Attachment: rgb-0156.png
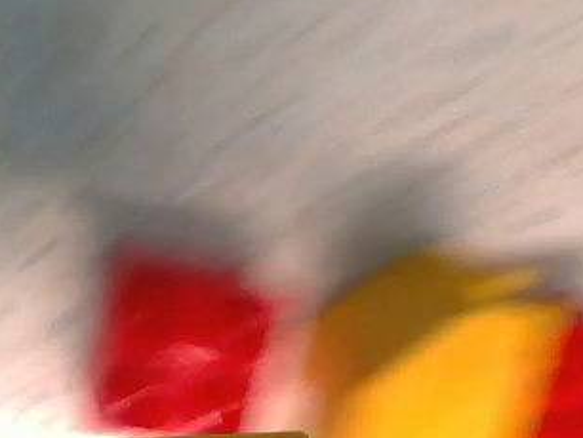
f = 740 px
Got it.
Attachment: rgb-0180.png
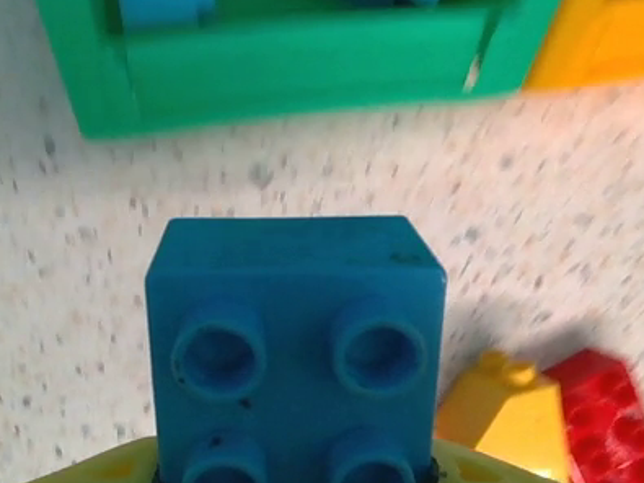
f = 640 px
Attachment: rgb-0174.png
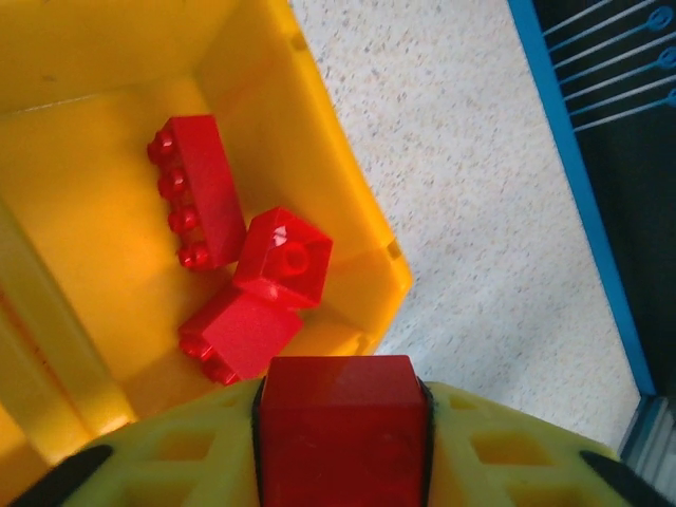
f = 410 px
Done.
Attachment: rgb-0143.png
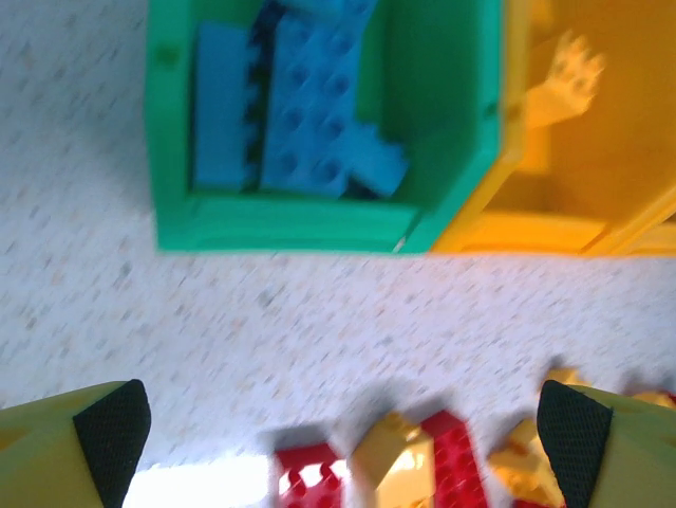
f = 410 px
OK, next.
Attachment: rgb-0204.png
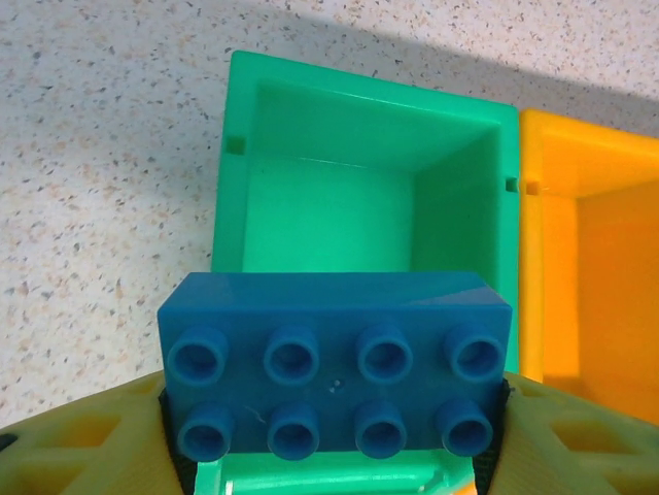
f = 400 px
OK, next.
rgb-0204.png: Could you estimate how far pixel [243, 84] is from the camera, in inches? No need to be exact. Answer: 5 in
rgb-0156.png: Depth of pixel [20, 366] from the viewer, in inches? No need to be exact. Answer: 5 in
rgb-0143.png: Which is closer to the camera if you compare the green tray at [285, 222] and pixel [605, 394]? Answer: Pixel [605, 394]
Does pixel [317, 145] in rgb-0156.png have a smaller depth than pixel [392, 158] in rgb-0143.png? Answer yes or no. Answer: Yes
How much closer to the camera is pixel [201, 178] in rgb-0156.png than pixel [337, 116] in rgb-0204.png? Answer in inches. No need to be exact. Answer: 1 in
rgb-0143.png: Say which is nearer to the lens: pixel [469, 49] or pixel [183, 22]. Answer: Pixel [183, 22]
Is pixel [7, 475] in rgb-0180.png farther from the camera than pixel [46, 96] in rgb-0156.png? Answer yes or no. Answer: Yes
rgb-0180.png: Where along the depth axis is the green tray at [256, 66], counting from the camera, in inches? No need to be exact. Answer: 6 in
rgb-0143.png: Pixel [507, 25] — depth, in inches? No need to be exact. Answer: 6 in
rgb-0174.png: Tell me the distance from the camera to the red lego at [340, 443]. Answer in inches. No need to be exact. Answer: 3 in
